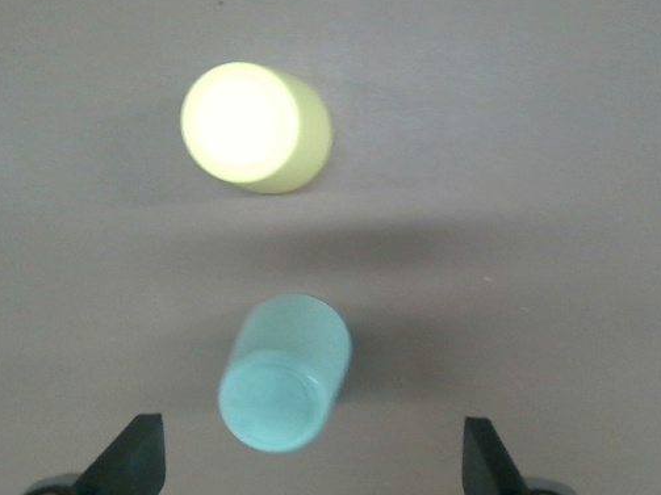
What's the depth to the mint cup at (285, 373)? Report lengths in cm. 25.7 cm.
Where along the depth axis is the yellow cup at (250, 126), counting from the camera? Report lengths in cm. 24.2 cm.
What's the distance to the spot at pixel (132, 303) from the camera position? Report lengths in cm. 34.5 cm.
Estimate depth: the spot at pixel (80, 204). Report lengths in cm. 33.7 cm.
